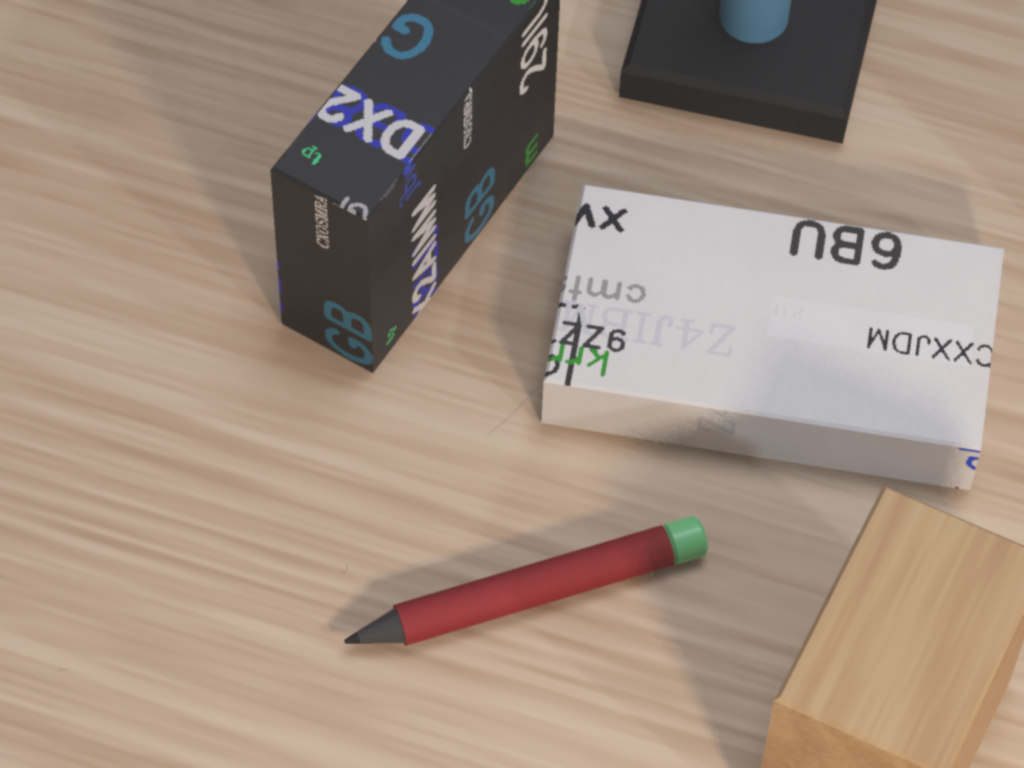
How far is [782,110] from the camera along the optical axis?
884mm

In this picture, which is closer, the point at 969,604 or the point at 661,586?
the point at 969,604

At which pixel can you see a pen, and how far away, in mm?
(537,584), 810 mm

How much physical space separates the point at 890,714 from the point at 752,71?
21.6 centimetres

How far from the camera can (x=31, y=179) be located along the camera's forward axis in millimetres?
881

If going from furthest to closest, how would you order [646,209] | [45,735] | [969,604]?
[646,209], [45,735], [969,604]

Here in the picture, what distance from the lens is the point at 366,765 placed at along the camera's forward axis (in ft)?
2.61

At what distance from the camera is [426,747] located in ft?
2.62

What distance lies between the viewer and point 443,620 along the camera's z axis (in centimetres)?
80.6

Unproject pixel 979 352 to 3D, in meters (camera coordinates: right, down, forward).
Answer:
(0.115, -0.008, 0.834)

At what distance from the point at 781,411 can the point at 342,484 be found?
11.0 cm

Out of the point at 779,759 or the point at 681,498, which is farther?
the point at 681,498

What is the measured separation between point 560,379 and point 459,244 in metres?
0.06

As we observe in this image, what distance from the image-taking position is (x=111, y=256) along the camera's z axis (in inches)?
34.21

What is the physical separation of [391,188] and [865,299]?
0.416ft

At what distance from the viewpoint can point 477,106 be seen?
82.4 cm

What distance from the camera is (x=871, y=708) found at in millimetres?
735

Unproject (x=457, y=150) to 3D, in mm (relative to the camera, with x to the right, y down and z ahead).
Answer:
(-13, -57, 826)
